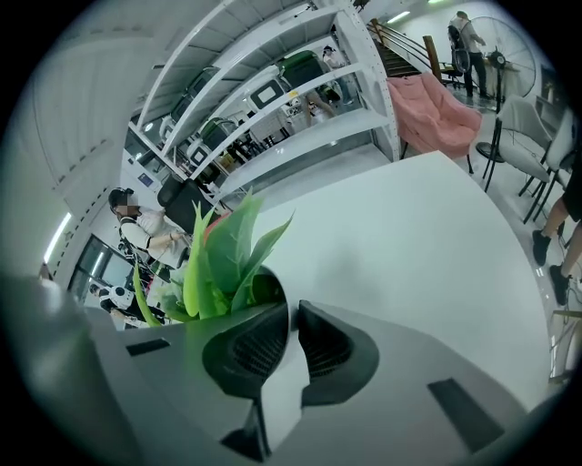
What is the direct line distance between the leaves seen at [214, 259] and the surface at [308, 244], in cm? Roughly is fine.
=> 19
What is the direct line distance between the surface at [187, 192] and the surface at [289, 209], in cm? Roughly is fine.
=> 116
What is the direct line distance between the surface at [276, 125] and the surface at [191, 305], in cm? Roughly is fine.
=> 322
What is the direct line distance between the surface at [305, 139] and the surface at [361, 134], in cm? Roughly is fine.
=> 76
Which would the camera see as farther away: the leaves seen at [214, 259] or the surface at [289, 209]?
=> surface at [289, 209]
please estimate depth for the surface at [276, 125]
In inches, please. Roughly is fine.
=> 93
